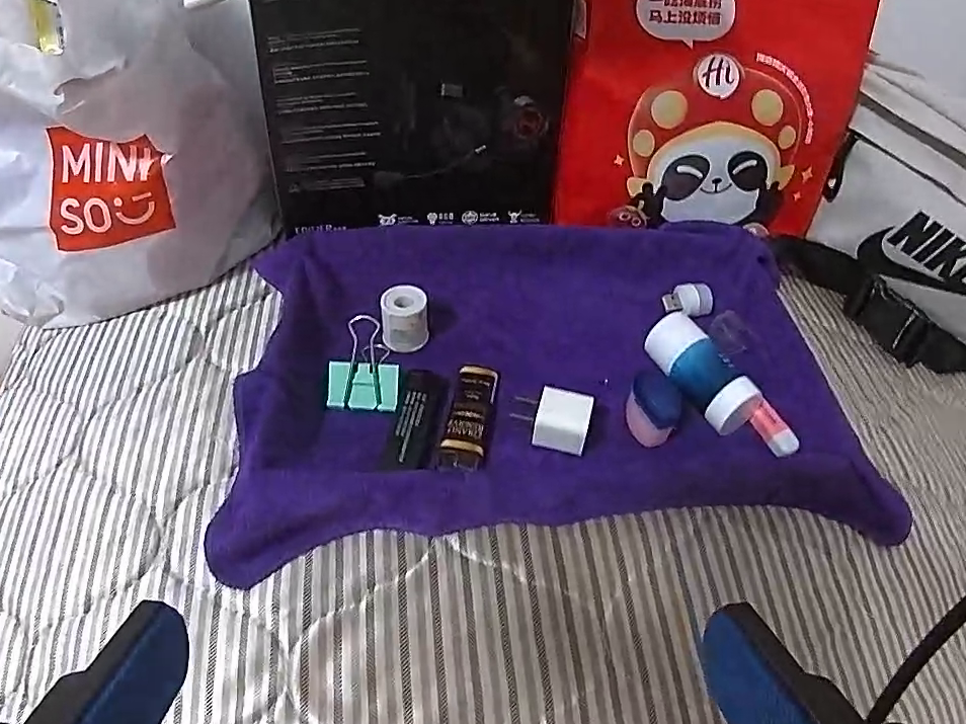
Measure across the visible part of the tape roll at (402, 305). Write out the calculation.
Real size ≈ 4.3 cm
Opposite edges: (403, 285), (405, 352)
Size in pixels = √((405 − 403)² + (352 − 285)²) = 67 px
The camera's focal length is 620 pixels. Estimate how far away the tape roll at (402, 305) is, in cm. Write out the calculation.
Distance = focal length × real size / size in pixels = 620 × 4.3 / 67 = 39.8 cm
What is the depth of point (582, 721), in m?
0.254
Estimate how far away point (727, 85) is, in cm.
35.8
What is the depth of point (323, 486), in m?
0.291
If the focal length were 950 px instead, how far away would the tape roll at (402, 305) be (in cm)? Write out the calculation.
Distance = focal length × real size / size in pixels = 950 × 4.3 / 67 = 61.0 cm
